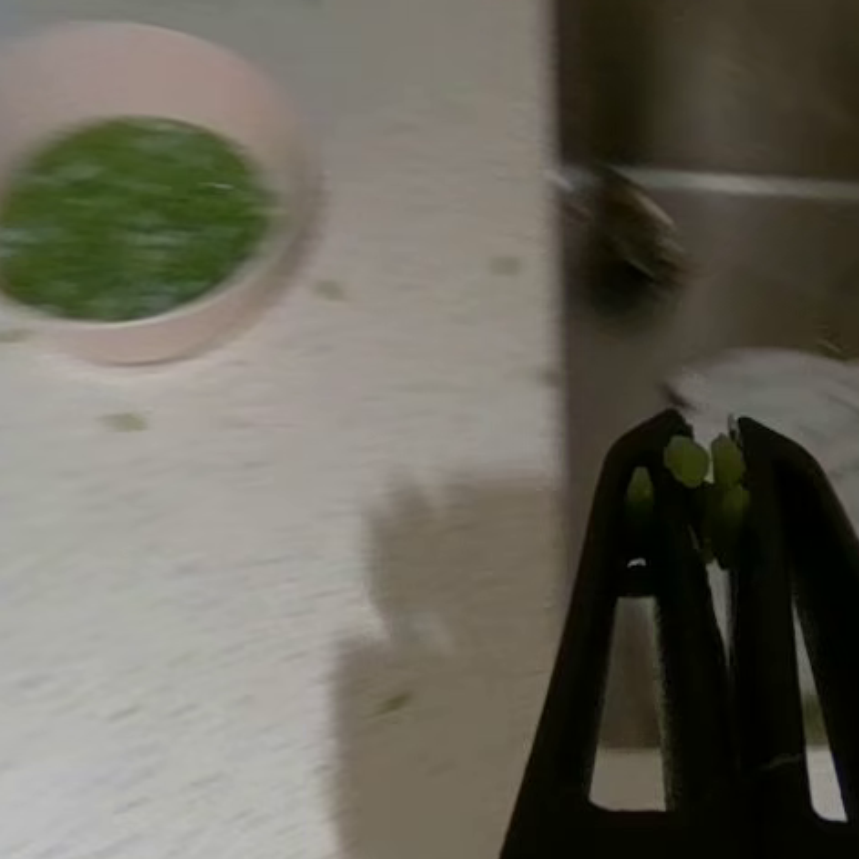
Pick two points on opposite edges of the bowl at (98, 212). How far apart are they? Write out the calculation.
Actual span ≈ 11.8 cm
Edges: (23, 322), (213, 46)
Span in pixels = √((213 - 23)² + (322 - 46)²) = 335 px
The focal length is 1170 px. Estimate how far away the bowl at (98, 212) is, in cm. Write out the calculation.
Distance = focal length · actual span / span in pixels = 1170 · 11.8 / 335 = 41.2 cm
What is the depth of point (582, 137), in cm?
70.0
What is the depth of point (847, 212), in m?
0.75
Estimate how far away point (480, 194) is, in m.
0.45
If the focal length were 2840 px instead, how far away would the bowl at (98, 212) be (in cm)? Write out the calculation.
Distance = focal length · actual span / span in pixels = 2840 · 11.8 / 335 = 100.0 cm
